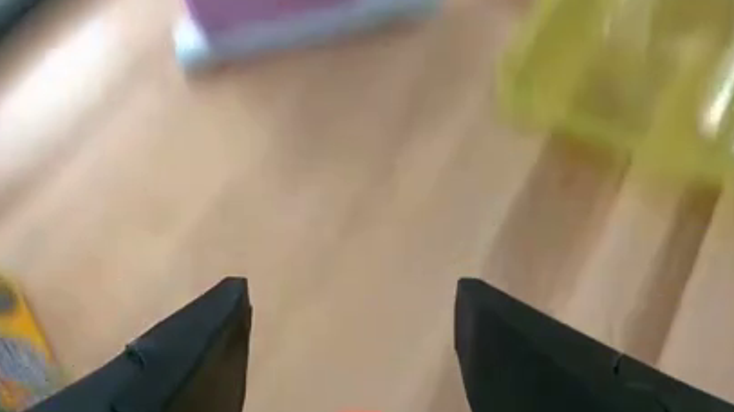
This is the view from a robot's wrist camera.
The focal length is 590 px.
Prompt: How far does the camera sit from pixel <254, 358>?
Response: 26.3 cm

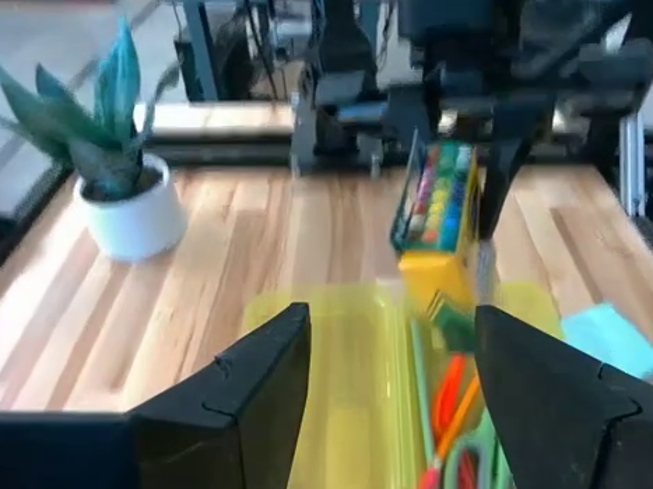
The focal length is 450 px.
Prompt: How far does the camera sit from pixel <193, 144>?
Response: 66.1 cm

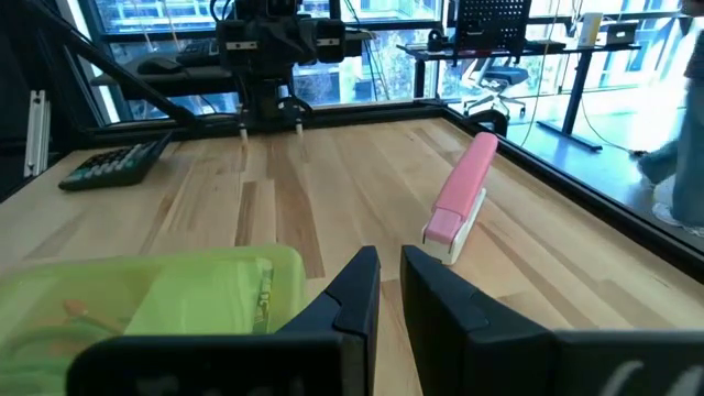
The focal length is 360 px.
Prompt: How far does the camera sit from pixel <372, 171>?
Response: 54.6 cm

